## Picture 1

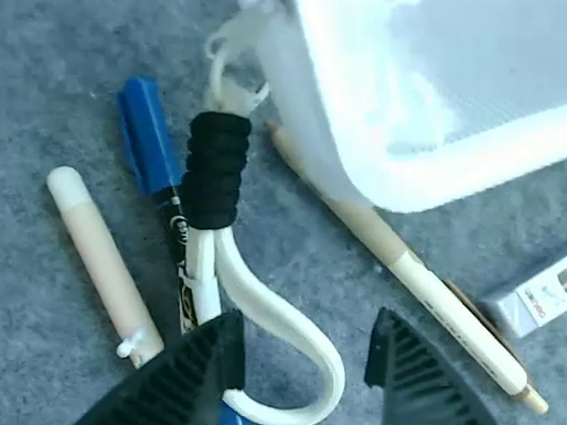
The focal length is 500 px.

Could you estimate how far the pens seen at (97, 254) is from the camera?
~6.7 inches
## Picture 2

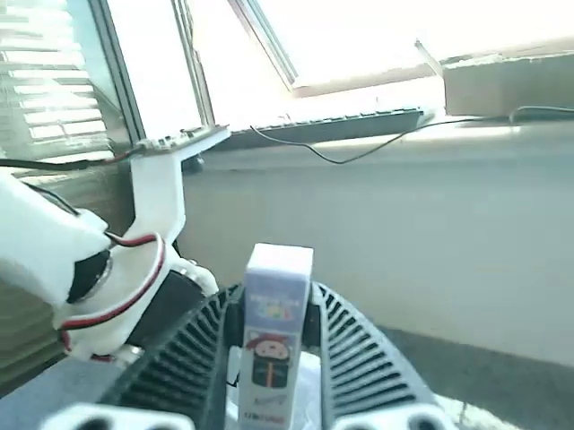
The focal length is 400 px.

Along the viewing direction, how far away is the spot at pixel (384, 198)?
~19.7 inches
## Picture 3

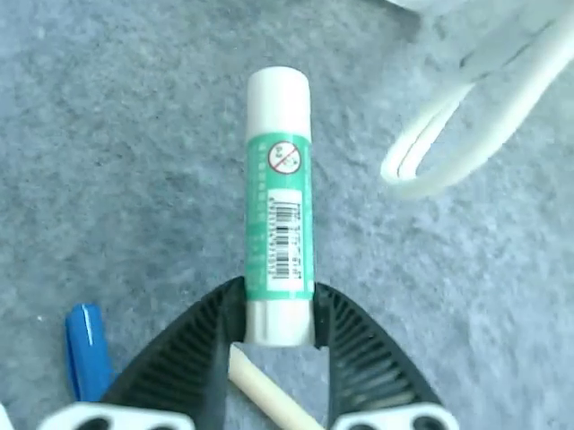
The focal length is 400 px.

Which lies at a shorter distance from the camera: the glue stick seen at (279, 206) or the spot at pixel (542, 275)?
the glue stick seen at (279, 206)
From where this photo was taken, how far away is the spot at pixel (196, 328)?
~4.0 inches
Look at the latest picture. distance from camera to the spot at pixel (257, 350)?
~6.6 inches
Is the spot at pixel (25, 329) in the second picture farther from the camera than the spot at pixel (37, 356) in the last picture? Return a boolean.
true
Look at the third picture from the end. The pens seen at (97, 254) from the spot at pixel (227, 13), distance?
~3.9 inches
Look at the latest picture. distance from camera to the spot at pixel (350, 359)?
~3.7 inches
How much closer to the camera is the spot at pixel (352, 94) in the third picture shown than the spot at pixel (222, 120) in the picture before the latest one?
27.3 inches
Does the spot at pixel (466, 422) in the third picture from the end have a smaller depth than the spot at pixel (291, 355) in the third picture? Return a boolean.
true
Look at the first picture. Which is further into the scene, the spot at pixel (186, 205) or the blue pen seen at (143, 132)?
the blue pen seen at (143, 132)
